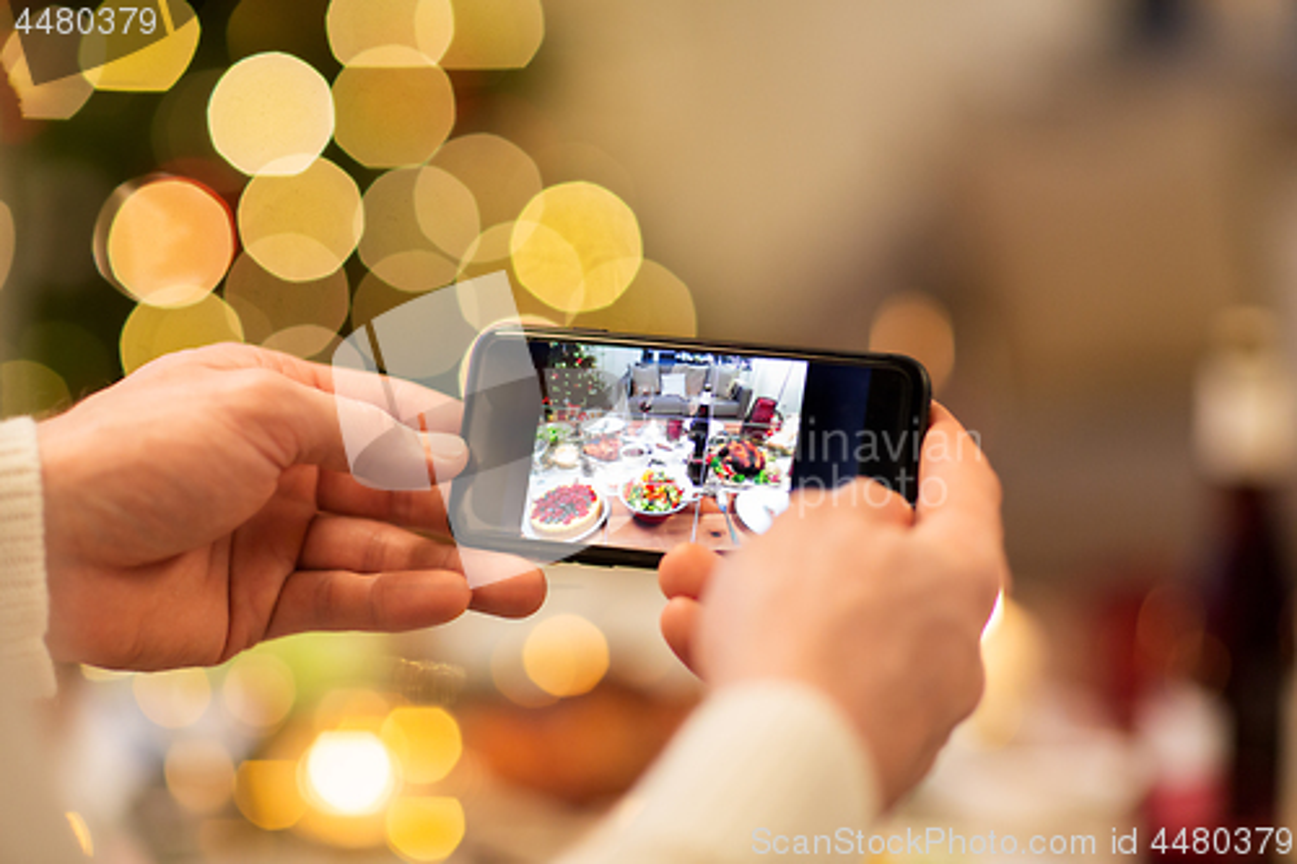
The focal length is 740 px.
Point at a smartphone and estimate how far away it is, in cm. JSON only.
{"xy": [667, 439], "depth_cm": 23.0}
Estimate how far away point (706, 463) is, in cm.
22.7
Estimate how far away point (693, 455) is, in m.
0.23
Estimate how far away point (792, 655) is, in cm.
14.4
